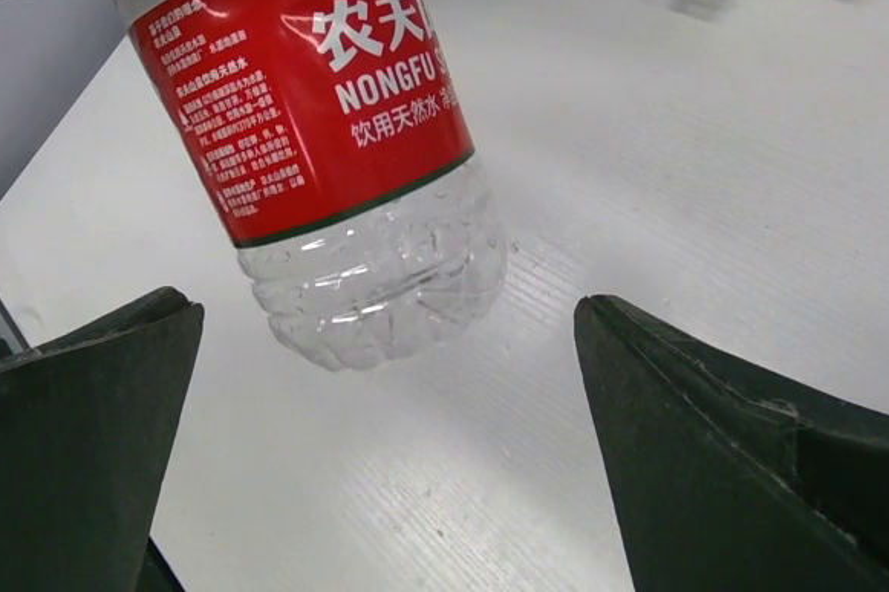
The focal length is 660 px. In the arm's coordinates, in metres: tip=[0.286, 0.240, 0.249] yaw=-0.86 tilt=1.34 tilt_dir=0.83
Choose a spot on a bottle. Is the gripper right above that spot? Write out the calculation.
Bottle: at (289, 52)
Where the gripper would land: (384, 302)
Error right in the picture ≈ 0.003 m
Error up in the picture ≈ 0.036 m
Picture right, in the arm's axes = (cos(yaw), sin(yaw)) = (cos(-0.86), sin(-0.86)) = (0.652, -0.758)
Picture up, in the arm's axes = (-sin(yaw), cos(yaw)) = (0.758, 0.652)
Move = error right * picture right + error up * picture up = 0.003 * (0.652, -0.758) + 0.036 * (0.758, 0.652) = (0.029, 0.021) m
New position = tip + move = (0.286, 0.240) + (0.029, 0.021) = (0.315, 0.261) m
Distance to move = sqrt(0.029^2 + 0.021^2) = 0.036 m
Lined up (within 0.02 m)? 0.036 >= 0.02, so no
